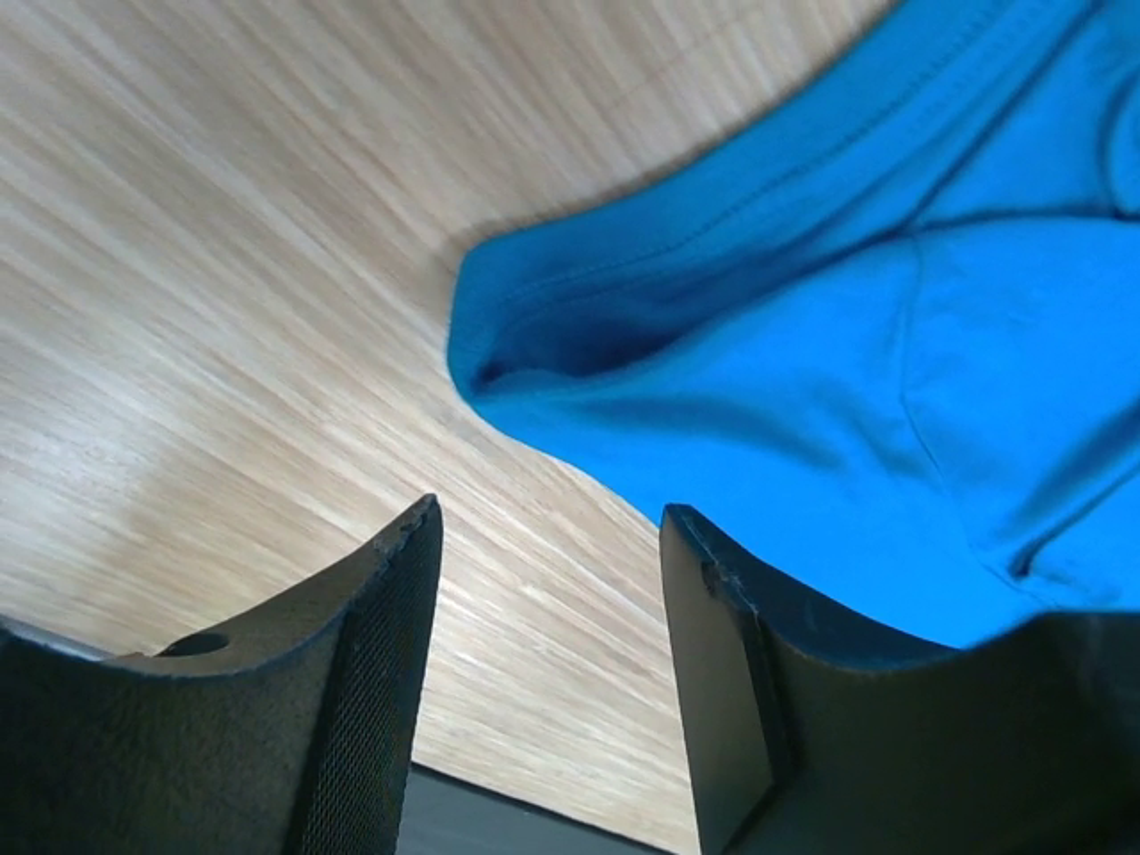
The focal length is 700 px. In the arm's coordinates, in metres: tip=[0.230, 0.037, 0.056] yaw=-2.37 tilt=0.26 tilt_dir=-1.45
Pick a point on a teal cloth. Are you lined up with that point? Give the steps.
Teal cloth: pixel (848, 339)
Spot straight below the gripper: (535, 417)
Gap right in the picture ~ 0.082 m
Gap up in the picture ~ 0.014 m
Picture right, in the arm's axes = (cos(yaw), sin(yaw)) = (cos(-2.37), sin(-2.37)) = (-0.717, -0.697)
Picture up, in the arm's axes = (-sin(yaw), cos(yaw)) = (0.697, -0.717)
Move = gap right * picture right + gap up * picture up = 0.082 * (-0.717, -0.697) + 0.014 * (0.697, -0.717) = (-0.049, -0.067) m
New position = tip + move = (0.230, 0.037) + (-0.049, -0.067) = (0.181, -0.030) m
Length of the move = sqrt((-0.049)**2 + (-0.067)**2) = 0.083 m
Lined up (within 0.02 m)? 0.083 >= 0.02, so no
